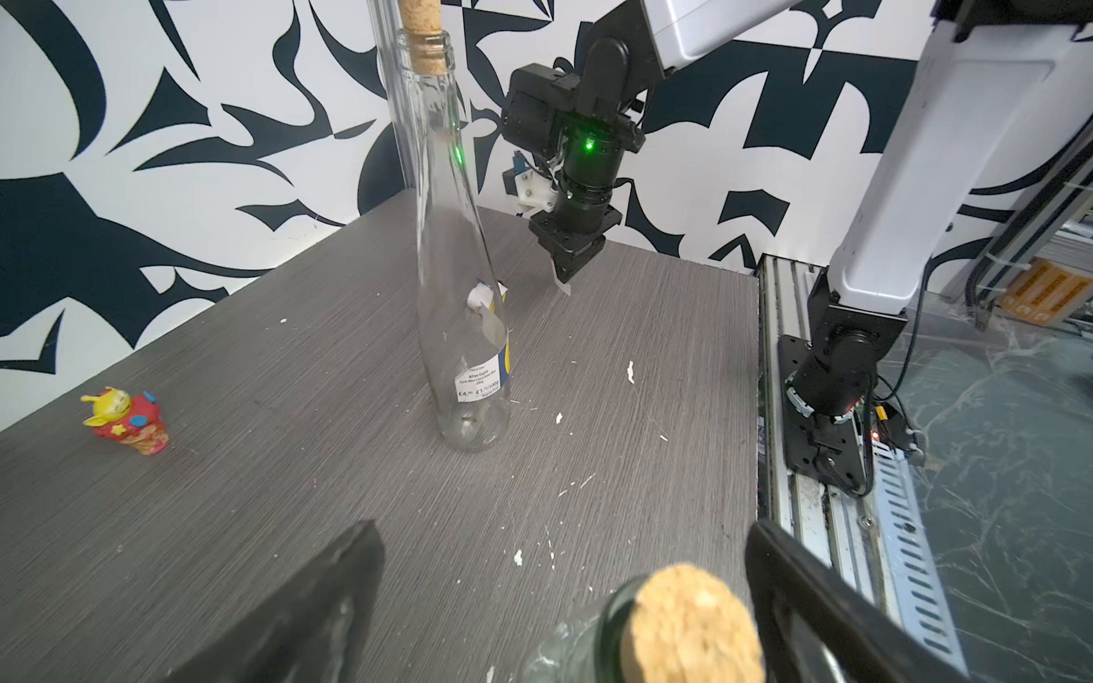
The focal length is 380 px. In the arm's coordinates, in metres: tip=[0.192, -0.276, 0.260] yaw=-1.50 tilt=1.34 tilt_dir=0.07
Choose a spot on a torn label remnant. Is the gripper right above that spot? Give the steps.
Torn label remnant: pixel (482, 382)
Spot straight below the gripper: below the image
Gap right in the image ~ -0.059 m
Gap up in the image ~ 0.179 m
Image right, in the arm's axes = (cos(yaw), sin(yaw)) = (cos(-1.50), sin(-1.50)) = (0.071, -0.997)
Image up, in the arm's axes = (-sin(yaw), cos(yaw)) = (0.997, 0.071)
Move = gap right * image right + gap up * image up = -0.059 * (0.071, -0.997) + 0.179 * (0.997, 0.071) = (0.174, 0.072) m
Target = tip + move = (0.192, -0.276) + (0.174, 0.072) = (0.366, -0.204) m
Length of the move = sqrt(0.174**2 + 0.072**2) = 0.188 m
Lined up (within 0.02 m)? 0.188 >= 0.02, so no
